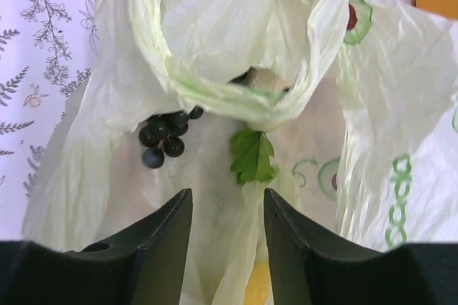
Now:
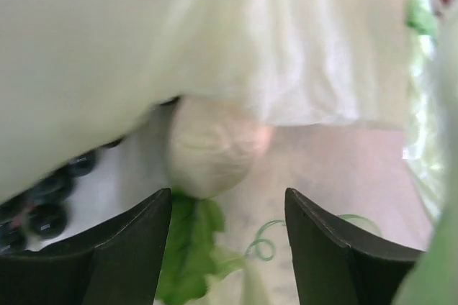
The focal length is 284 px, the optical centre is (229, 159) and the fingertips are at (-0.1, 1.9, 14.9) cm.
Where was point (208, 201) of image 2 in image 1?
[265, 136]
